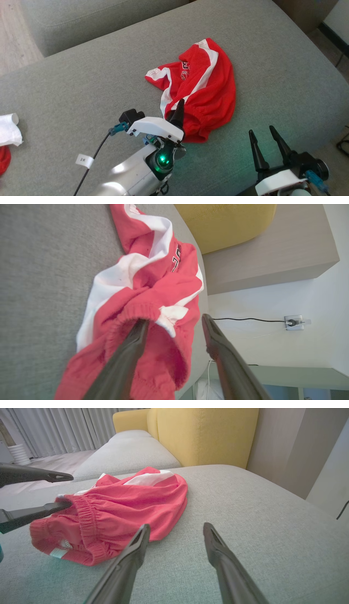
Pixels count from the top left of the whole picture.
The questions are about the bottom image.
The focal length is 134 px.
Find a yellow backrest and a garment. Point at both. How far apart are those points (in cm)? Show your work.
Yellow backrest: pixel (204, 435), depth ≈ 57.8 cm
Garment: pixel (128, 500), depth ≈ 20.6 cm
Gap across the image ≈ 38.6 cm
Depth gap = 57.8 - 20.6 = 37.2 cm
Straight-line distance = √(gap across the image² + depth gap²) = √(38.6² + 37.2²) = 53.6 cm
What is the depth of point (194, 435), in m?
0.603
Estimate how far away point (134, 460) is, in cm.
67.9
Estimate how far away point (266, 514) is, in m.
0.250
